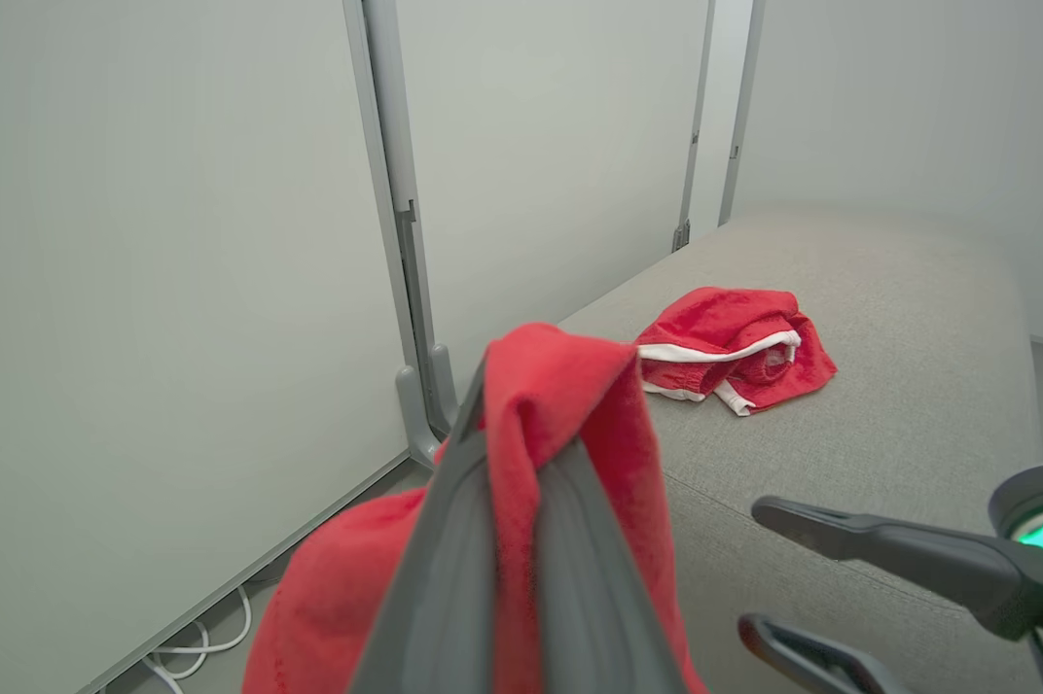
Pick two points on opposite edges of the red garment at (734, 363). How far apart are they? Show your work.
Physical size ≈ 13.8 cm
Endpoints: (706, 287), (752, 411)
Apparent size = sqrt((752 - 706)^2 + (411 - 287)^2) = 132 px
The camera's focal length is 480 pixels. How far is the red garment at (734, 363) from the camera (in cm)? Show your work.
Depth = focal length * physical size / apparent size = 480 * 13.8 / 132 = 50.2 cm
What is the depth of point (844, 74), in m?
1.10
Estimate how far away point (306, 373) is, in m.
0.64
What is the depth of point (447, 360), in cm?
86.3
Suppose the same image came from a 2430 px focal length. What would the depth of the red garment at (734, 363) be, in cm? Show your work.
Depth = focal length * physical size / apparent size = 2430 * 13.8 / 132 = 254.0 cm
